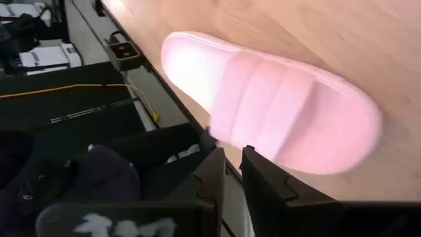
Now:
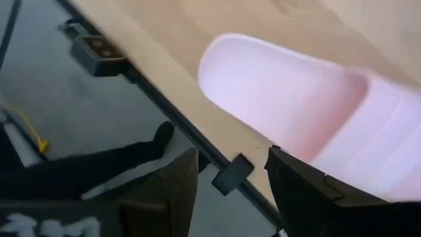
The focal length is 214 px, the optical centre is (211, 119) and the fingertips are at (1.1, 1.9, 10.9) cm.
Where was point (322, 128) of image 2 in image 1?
[227, 103]
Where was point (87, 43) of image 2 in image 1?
[112, 49]
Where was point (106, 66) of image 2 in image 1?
[125, 63]
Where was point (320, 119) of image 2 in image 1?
[228, 95]
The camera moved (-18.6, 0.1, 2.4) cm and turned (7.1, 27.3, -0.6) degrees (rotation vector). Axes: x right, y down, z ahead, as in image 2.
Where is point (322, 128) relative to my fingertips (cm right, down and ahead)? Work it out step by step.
In image 1: (227, 103)
Lens distortion: small
With the camera's turn undone = (227, 103) rotated by (-7.1, -27.3, 0.6) degrees = (120, 129)
Parallax in x = 120 - 322 = -202 px
Pixels from centre = 120 - 211 = -91 px
Depth = (focal length * move right - pixels from centre * move ahead) / parallax = (214 * (-18.6) - (-91) * 2.4) / (-202) = (-3980.4 - (-218.4)) / (-202) = -3762 / (-202) = 18.6 cm
Right of the camera ~ 9.8 cm
Down from the camera ~ 0.8 cm
Offset = (right, down, depth) - fingertips = (9.8, 0.8, 18.6) - (1.1, 1.9, 10.9) = (8.7, -1.1, 7.7) cm
Would the fingertips close on that exact spot? no
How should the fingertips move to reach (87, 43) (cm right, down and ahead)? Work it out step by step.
In image 1: (112, 49)
Lens distortion: small
With the camera's turn undone = (112, 49) rotated by (-7.1, -27.3, 0.6) degrees = (-53, 51)
Parallax in x = -53 - 87 = -140 px
Pixels from centre = -53 - 211 = -264 px
Depth = (focal length * move right - pixels from centre * move ahead) / parallax = (214 * (-18.6) - (-264) * 2.4) / (-140) = (-3980.4 - (-633.6)) / (-140) = -3346.8 / (-140) = 23.9 cm
Right of the camera ~ -14.1 cm
Down from the camera ~ -8.6 cm
Offset = (right, down, depth) - fingertips = (-14.1, -8.6, 23.9) - (1.1, 1.9, 10.9) = (-15.2, -10.5, 13.0) cm
Would the fingertips close on that exact spot? no
